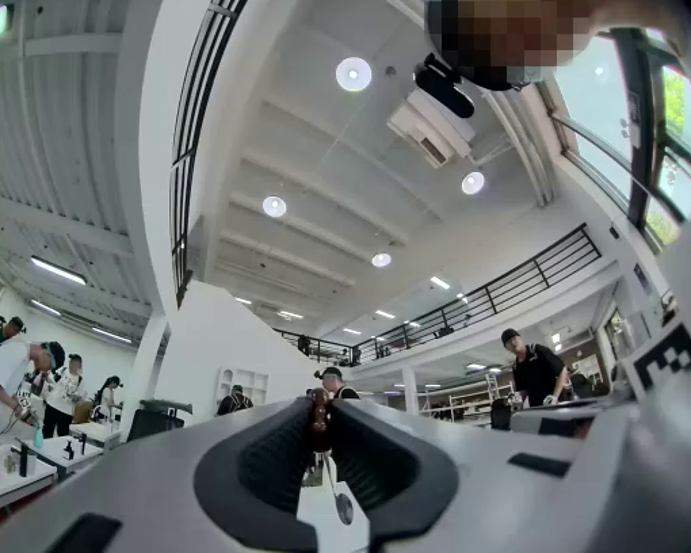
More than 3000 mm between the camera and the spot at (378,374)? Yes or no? Yes.
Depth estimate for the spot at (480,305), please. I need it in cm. Approximately 490.3 cm.
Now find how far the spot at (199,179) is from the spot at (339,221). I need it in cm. Approximately 420.7 cm.
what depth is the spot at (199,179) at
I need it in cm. Approximately 314.2 cm.
